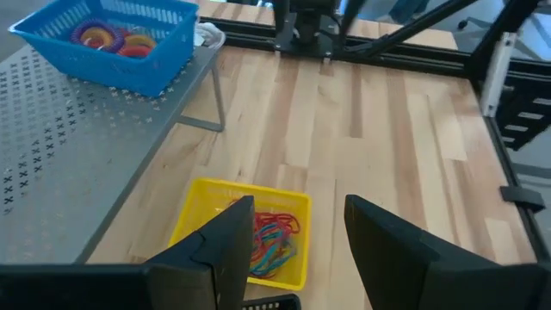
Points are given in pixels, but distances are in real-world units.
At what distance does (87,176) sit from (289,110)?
1.155 ft

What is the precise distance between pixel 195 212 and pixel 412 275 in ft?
1.064

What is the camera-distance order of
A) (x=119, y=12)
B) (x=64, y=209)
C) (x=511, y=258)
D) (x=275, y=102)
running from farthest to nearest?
(x=275, y=102)
(x=511, y=258)
(x=119, y=12)
(x=64, y=209)

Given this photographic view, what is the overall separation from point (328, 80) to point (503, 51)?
32.6 cm

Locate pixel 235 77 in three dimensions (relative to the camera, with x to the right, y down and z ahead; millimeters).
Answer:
(-85, -163, 569)

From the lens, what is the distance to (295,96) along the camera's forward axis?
0.542m

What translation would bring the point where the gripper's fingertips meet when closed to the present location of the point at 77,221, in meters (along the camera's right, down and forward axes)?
(-0.167, 0.031, 0.107)

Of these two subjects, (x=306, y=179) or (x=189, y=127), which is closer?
(x=306, y=179)

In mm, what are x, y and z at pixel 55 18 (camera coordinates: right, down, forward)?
(-243, -153, 303)

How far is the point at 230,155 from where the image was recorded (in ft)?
1.489

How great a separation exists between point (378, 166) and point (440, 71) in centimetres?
31.3

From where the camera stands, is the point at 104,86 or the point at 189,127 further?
the point at 189,127

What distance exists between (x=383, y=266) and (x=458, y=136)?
0.522 metres

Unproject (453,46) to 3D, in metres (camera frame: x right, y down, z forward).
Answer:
(0.413, -0.260, 0.648)

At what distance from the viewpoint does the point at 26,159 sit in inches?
9.75

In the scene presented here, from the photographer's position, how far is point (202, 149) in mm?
459

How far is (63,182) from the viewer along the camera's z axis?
236mm

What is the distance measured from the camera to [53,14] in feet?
0.986

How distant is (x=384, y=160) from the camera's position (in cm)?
46.1

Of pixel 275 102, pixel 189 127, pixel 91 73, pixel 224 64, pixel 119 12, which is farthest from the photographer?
pixel 224 64

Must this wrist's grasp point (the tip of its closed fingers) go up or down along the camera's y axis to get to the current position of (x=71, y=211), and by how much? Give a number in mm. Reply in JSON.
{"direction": "down", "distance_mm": 24}

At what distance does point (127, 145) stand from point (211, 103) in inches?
10.79

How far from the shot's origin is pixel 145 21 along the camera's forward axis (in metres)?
0.337

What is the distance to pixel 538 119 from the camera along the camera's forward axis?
636mm

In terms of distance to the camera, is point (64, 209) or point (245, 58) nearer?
point (64, 209)

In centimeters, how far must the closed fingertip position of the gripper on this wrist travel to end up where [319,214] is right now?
29.9

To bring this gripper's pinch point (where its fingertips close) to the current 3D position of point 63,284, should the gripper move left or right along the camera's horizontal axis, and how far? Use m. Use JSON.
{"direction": "left", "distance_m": 0.037}
